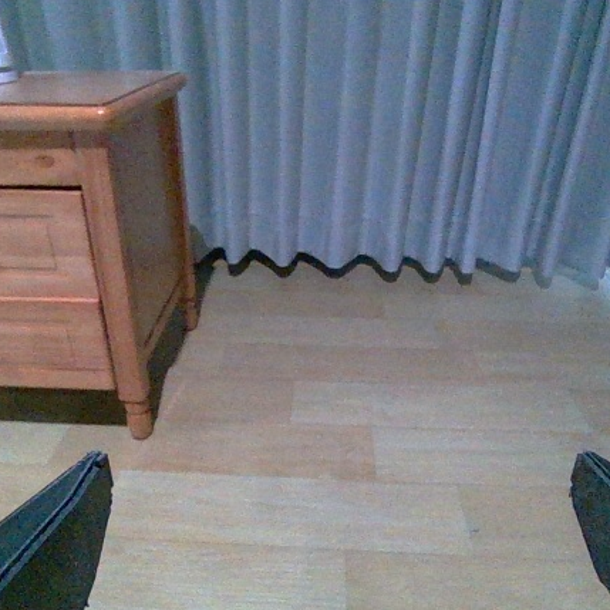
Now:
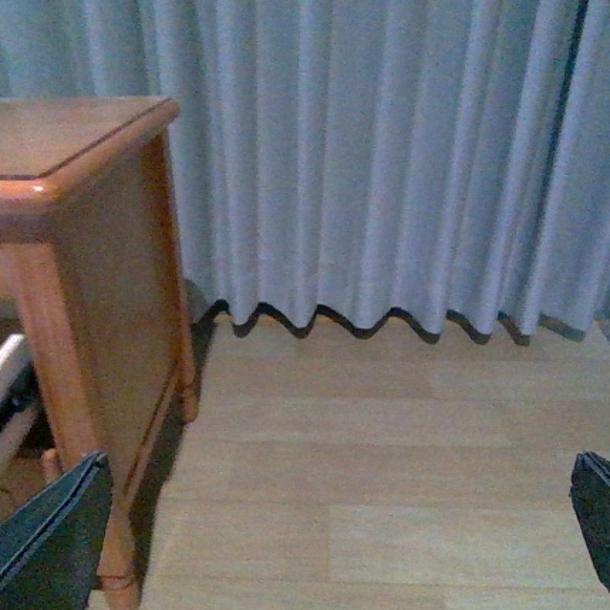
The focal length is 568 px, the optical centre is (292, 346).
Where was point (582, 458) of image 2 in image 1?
on the gripper
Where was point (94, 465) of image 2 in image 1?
on the gripper
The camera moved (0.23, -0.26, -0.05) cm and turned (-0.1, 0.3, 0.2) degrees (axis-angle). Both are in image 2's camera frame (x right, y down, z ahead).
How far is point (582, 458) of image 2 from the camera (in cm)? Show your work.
In image 1: it moves with the camera, so can't triangulate
Estimated depth ≈ 9.7 cm
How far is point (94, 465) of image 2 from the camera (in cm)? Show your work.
In image 1: it moves with the camera, so can't triangulate
Estimated depth ≈ 9.4 cm
